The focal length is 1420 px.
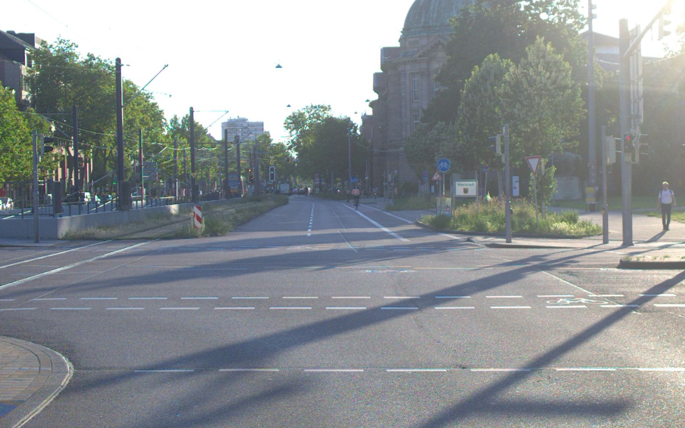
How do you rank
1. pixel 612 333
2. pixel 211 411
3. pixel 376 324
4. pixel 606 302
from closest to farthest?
pixel 211 411 → pixel 612 333 → pixel 376 324 → pixel 606 302

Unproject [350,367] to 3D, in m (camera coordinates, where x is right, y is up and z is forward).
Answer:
(0.07, -1.30, 12.19)

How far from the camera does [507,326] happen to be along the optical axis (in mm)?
15785

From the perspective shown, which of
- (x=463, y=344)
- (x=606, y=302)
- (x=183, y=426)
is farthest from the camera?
(x=606, y=302)

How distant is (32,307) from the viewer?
1842 centimetres

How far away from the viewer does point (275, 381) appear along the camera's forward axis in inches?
447

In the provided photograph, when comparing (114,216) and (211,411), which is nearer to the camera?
(211,411)

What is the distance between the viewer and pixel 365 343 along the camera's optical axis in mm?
14076

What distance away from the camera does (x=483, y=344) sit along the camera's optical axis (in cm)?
1406

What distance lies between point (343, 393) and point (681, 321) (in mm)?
6654

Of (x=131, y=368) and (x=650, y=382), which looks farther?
(x=131, y=368)

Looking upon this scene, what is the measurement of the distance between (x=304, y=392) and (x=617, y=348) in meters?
4.19

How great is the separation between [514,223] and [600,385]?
41118mm

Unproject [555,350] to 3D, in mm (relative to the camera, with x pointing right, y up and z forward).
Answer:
(2032, -1289, 13556)

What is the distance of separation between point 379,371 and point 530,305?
7.07 meters

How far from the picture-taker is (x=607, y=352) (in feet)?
43.9

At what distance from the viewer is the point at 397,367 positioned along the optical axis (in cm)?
1228

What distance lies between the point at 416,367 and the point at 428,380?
836mm

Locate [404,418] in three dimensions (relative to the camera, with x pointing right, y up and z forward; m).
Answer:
(0.42, -1.38, 9.63)

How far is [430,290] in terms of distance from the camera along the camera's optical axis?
21089 mm

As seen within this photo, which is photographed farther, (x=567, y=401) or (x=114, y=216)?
(x=114, y=216)

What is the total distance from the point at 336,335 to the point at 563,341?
236 cm

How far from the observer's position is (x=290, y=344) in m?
14.0
